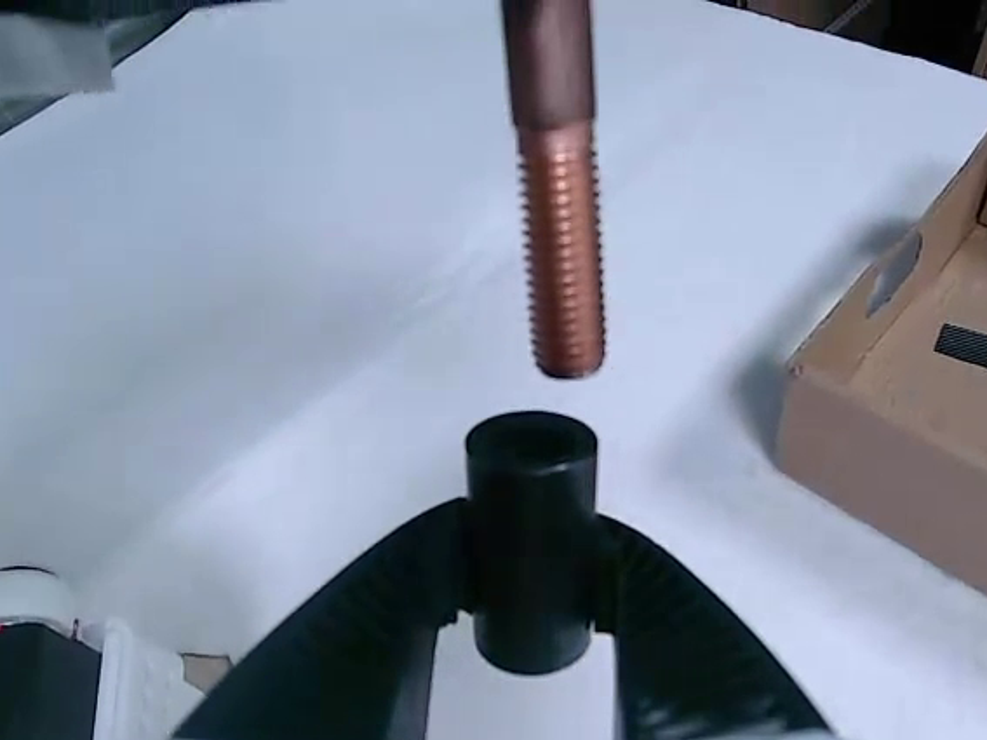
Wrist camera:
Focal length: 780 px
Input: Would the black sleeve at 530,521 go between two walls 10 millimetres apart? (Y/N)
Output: N.
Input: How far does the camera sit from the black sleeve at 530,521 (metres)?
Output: About 0.127 metres.
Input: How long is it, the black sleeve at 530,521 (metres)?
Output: I make the black sleeve at 530,521 about 0.047 metres.
